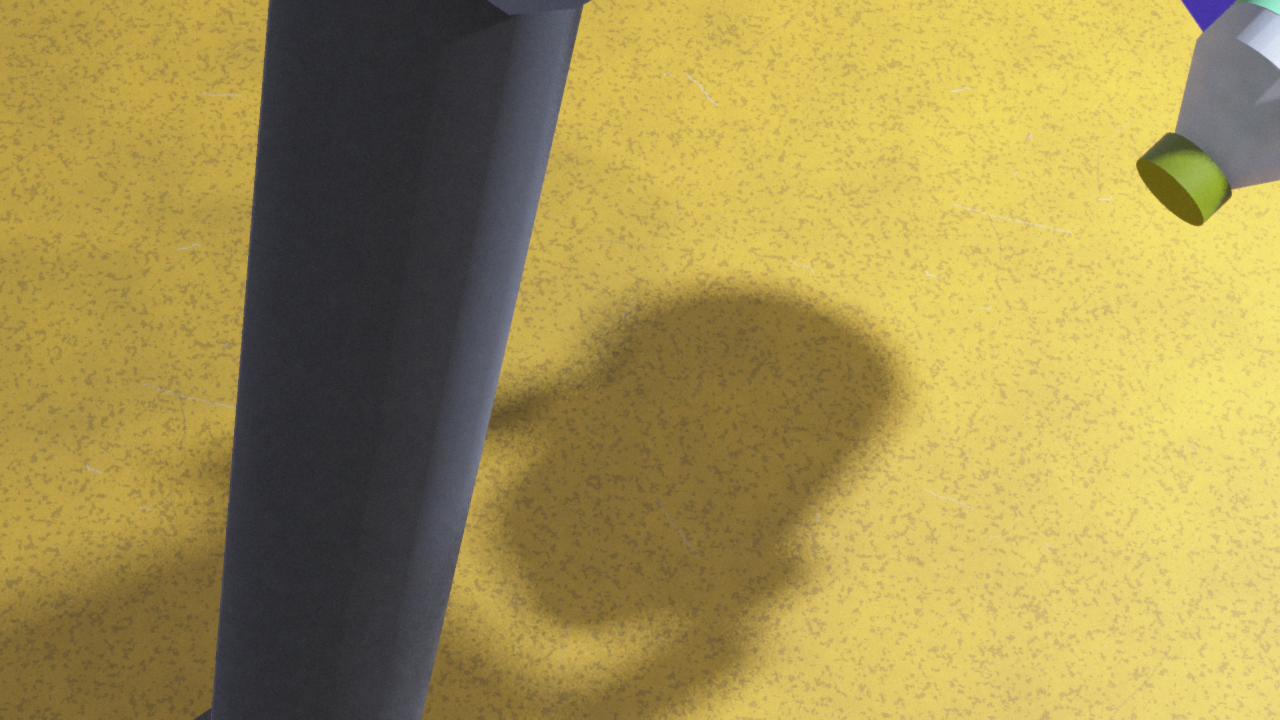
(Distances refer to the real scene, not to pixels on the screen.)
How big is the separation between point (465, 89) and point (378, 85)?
1.3cm

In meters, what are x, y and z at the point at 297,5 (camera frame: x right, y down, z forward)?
(-0.052, -0.054, 0.322)

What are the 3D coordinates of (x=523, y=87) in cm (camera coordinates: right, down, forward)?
(-1.8, -4.2, 33.1)

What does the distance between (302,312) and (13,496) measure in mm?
470

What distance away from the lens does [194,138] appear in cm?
91.1

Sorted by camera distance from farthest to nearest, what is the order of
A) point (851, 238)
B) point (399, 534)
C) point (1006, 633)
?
point (851, 238) → point (1006, 633) → point (399, 534)

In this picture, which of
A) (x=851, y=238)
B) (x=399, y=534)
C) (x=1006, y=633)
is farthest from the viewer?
(x=851, y=238)

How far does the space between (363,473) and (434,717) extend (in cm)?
38.6

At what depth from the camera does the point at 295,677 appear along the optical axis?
0.45 meters

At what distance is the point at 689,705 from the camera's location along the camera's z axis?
0.78 m

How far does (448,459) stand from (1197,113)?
37.5 centimetres

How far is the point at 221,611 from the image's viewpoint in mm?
465

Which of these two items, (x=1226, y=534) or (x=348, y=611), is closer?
(x=348, y=611)

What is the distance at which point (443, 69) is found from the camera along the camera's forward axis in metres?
0.32

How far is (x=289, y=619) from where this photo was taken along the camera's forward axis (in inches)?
17.16

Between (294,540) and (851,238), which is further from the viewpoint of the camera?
(851,238)

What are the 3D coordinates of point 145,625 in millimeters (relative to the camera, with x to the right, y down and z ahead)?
(-180, 96, 774)

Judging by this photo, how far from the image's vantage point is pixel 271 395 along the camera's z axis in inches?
15.31

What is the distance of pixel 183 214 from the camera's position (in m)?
0.89

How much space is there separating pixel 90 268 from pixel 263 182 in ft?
1.74

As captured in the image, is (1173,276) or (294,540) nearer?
(294,540)

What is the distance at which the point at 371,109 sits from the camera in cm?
32.7

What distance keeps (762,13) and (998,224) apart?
155mm
